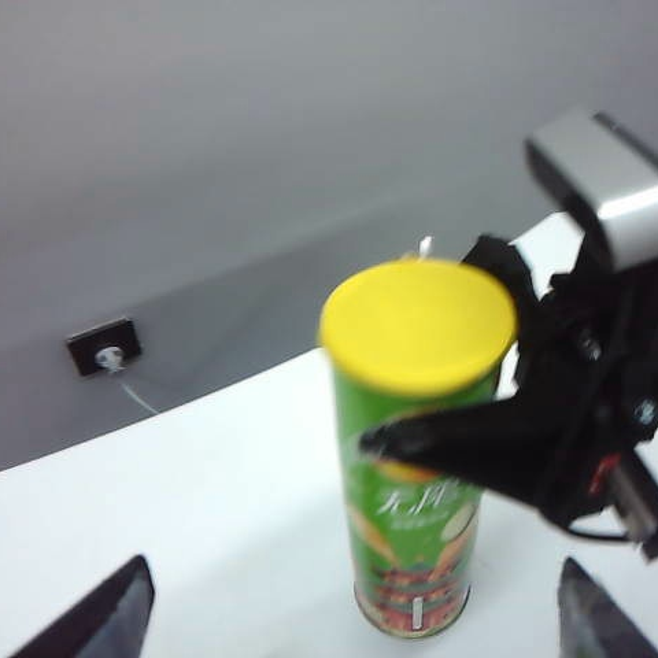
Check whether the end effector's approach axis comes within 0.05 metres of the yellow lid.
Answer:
Yep.
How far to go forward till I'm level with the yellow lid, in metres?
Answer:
Approximately 0.126 metres.
